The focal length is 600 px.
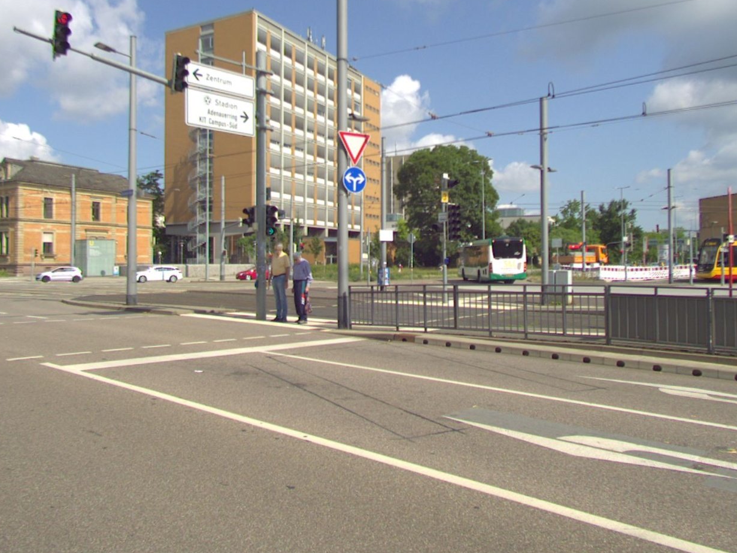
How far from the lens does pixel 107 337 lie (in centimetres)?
1157

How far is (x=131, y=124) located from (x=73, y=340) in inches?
450

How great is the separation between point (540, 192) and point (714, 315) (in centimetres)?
1327

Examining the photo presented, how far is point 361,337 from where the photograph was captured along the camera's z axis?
12.3 metres

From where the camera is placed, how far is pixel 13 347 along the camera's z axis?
9774 mm

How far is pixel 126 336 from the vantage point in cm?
1165

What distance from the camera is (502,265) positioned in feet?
132

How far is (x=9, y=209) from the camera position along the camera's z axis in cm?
6822

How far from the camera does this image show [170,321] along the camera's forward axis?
51.1 feet

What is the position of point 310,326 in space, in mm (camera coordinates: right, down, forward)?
(-1445, 1185, 14698)

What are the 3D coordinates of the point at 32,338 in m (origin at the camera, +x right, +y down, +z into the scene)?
(-6.31, 1.13, 11.02)

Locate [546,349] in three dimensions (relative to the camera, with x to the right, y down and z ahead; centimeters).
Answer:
(290, 115, 994)

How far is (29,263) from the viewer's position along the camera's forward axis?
68.8m

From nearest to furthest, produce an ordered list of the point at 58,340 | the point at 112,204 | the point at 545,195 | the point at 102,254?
1. the point at 58,340
2. the point at 545,195
3. the point at 102,254
4. the point at 112,204

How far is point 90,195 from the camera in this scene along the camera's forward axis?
7504cm

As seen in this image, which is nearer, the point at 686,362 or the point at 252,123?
the point at 686,362

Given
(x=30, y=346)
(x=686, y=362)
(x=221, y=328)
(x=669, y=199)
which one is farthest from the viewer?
(x=669, y=199)

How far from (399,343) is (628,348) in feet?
13.3

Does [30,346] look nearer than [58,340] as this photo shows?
Yes

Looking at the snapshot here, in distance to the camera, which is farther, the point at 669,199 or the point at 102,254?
the point at 102,254

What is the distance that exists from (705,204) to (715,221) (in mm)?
2130

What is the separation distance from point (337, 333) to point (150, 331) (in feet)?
13.5

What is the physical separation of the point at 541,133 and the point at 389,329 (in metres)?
11.5
